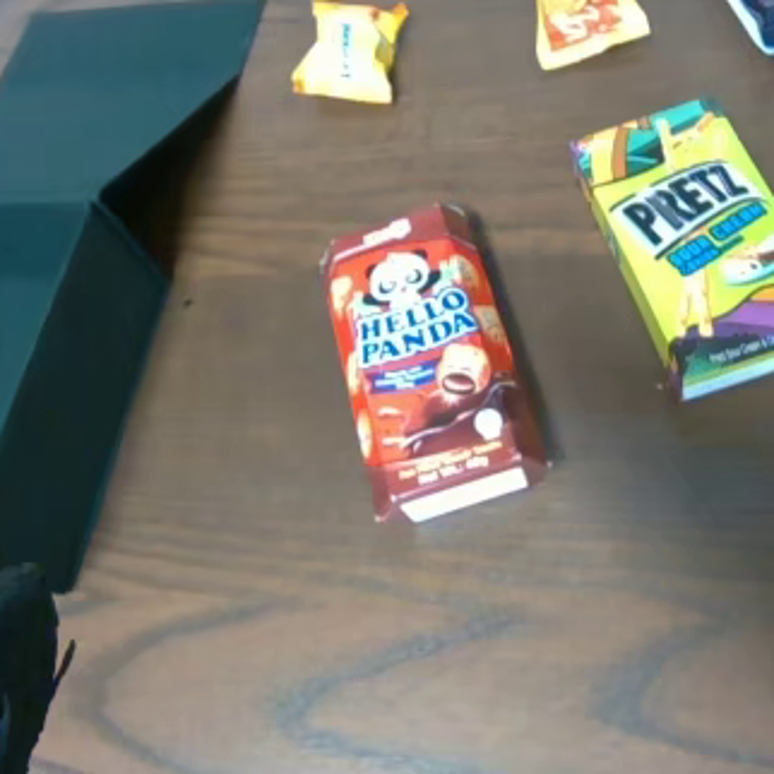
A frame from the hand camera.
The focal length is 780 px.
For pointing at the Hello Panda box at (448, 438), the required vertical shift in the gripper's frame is down.
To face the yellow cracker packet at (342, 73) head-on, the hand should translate 5 cm left and 2 cm up.
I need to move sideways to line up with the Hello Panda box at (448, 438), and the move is 1 cm right.
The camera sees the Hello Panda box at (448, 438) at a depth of 33 cm.
